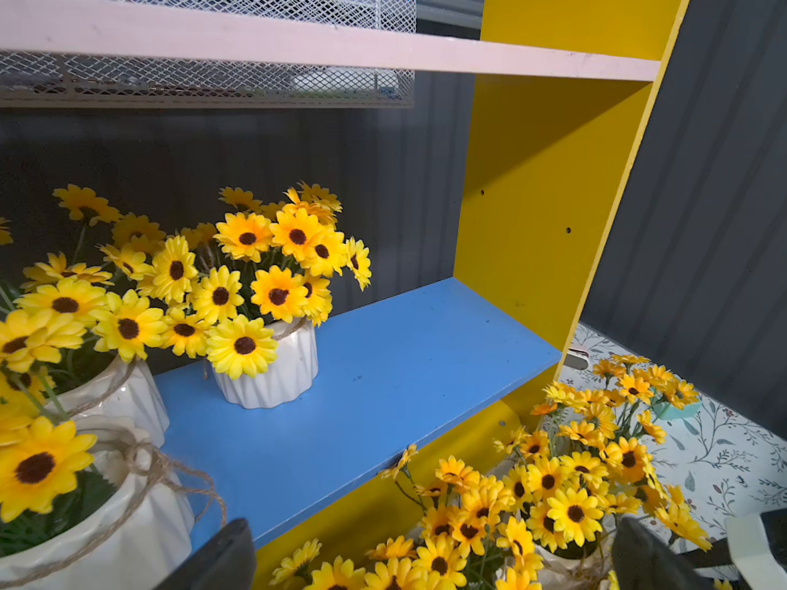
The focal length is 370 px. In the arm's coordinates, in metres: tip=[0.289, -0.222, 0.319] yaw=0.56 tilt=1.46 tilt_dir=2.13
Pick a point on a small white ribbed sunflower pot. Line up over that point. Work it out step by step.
Small white ribbed sunflower pot: pixel (134, 399)
Spot straight below the gripper: below the image
Gap right in the image ≈ -0.205 m
Gap up in the image ≈ 0.140 m
Image right, in the arm's axes = (cos(yaw), sin(yaw)) = (cos(0.56), sin(0.56)) = (0.847, 0.531)
Image up, in the arm's axes = (-sin(yaw), cos(yaw)) = (-0.531, 0.847)
Move = gap right * image right + gap up * image up = -0.205 * (0.847, 0.531) + 0.140 * (-0.531, 0.847) = (-0.248, 0.010) m
Goal = tip + move = (0.289, -0.222) + (-0.248, 0.010) = (0.041, -0.212) m
Distance to move = sqrt((-0.248)^2 + 0.010^2) = 0.248 m
Lined up before the move (within 0.02 m)? 0.248 >= 0.02, so no
